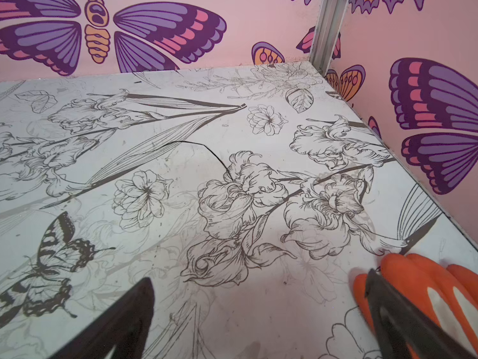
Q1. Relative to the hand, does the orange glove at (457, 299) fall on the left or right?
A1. right

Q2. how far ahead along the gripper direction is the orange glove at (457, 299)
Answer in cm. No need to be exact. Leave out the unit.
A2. 3

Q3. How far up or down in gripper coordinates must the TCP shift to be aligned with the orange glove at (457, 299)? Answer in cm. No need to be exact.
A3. down by 6

